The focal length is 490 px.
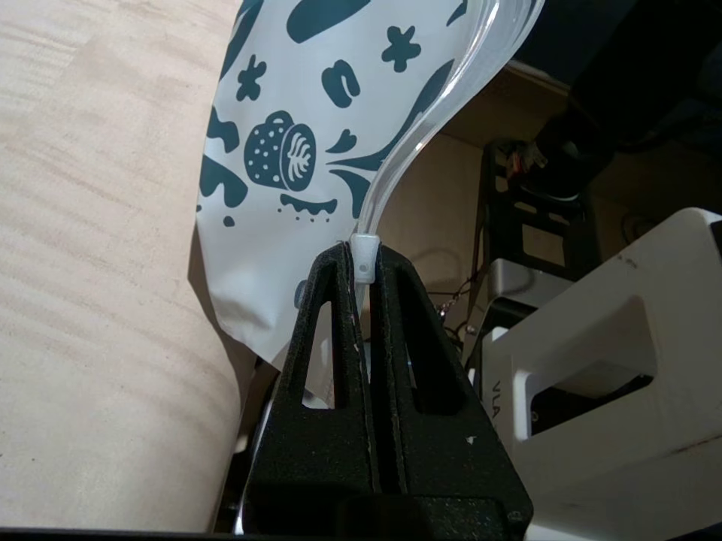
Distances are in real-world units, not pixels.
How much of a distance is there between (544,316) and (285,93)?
1.077 ft

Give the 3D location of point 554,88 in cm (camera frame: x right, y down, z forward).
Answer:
(52.4, -49.7, 137.7)

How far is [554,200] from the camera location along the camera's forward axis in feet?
2.043

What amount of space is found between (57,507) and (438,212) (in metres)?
1.324

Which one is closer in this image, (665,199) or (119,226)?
(119,226)

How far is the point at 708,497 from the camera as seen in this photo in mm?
297

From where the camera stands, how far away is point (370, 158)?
153mm

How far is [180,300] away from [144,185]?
0.203 ft

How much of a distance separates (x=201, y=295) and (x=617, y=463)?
0.868 feet

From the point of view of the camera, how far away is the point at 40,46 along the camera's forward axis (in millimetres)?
236

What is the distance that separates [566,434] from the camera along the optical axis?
1.161 ft

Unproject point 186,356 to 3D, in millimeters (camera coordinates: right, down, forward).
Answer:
(-68, 33, 184)

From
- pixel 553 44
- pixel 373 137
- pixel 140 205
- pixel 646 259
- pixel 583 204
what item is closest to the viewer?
pixel 373 137

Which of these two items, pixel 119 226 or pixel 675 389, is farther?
pixel 675 389

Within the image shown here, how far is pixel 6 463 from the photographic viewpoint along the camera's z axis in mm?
142

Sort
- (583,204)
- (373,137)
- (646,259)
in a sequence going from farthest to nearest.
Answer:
(583,204) → (646,259) → (373,137)

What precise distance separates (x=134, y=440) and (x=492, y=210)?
0.517 metres

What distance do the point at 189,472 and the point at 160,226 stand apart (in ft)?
0.343

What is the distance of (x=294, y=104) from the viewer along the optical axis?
16.7 centimetres

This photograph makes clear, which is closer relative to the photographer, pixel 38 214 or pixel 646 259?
pixel 38 214

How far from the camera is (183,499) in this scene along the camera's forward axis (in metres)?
0.161

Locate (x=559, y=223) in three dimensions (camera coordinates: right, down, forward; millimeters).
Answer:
(244, -58, 627)

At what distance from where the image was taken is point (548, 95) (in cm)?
141.7
